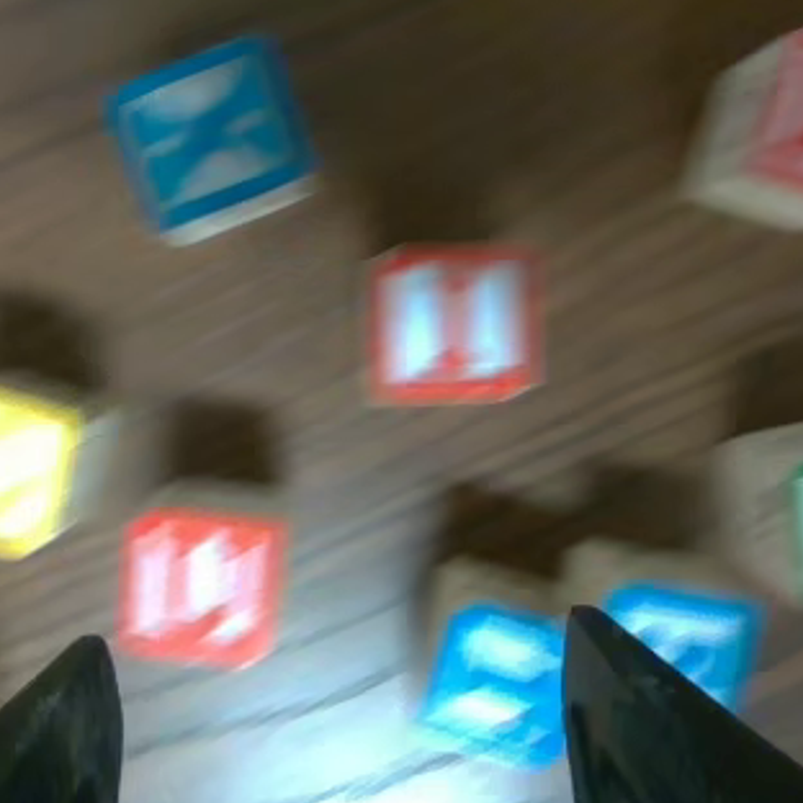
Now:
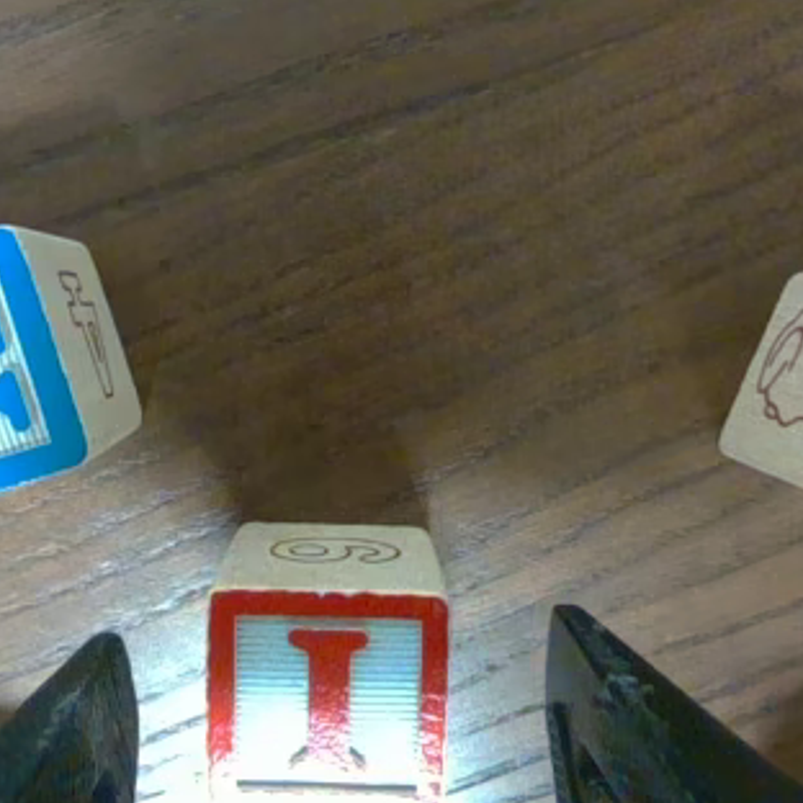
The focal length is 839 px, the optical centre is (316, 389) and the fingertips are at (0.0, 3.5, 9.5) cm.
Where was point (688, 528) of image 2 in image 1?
[670, 250]
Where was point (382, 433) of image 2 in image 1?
[477, 190]
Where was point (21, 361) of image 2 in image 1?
[261, 122]
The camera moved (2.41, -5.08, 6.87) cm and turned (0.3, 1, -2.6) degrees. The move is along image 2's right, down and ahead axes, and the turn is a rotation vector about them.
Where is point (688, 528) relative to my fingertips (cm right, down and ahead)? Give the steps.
Same point in image 1: (670, 250)
Lens distortion: small
With the camera's turn undone = (670, 250) rotated by (-0.3, -1, 2.6) degrees = (658, 271)
Parallax in y = 271 - 528 = -257 px
Pixels from centre = 271 - 389 = -118 px
Depth = (focal length × move down - pixels from centre × move ahead) / parallax = (839 × (-5.08) - (-118) × 6.87) / (-257) = (-4262.12 - (-810.66)) / (-257) = -3451.46 / (-257) = 13.4 cm
Right of the camera = (x - centre x) × depth / focal length = (688 - 316) × 13.4 / 839 = 5.9 cm
Down from the camera = (y - centre y) × depth / focal length = (528 - 389) × 13.4 / 839 = 2.2 cm
From the fingertips = (right, down, depth) - fingertips = (5.9, 2.2, 13.4) - (0.0, 3.5, 9.5) = (5.9, -1.3, 3.9) cm
Between the fingers? no
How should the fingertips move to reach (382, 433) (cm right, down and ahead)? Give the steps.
Same point in image 1: (477, 190)
Lens distortion: small
With the camera's turn undone = (477, 190) rotated by (-0.3, -1, 2.6) degrees = (470, 202)
Parallax in y = 202 - 433 = -231 px
Pixels from centre = 202 - 389 = -187 px
Depth = (focal length × move down - pixels from centre × move ahead) / parallax = (839 × (-5.08) - (-187) × 6.87) / (-231) = (-4262.12 - (-1284.69)) / (-231) = -2977.43 / (-231) = 12.9 cm
Right of the camera = (x - centre x) × depth / focal length = (382 - 316) × 12.9 / 839 = 1.0 cm
Down from the camera = (y - centre y) × depth / focal length = (433 - 389) × 12.9 / 839 = 0.7 cm
From the fingertips = (right, down, depth) - fingertips = (1.0, 0.7, 12.9) - (0.0, 3.5, 9.5) = (1.0, -2.8, 3.4) cm
Between the fingers? no
